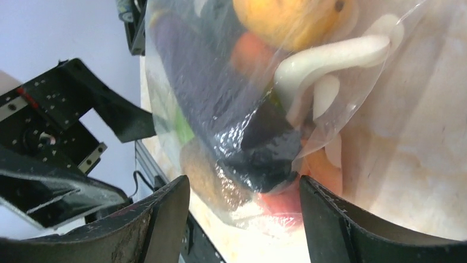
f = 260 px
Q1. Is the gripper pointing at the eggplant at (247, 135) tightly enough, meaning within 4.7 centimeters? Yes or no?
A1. yes

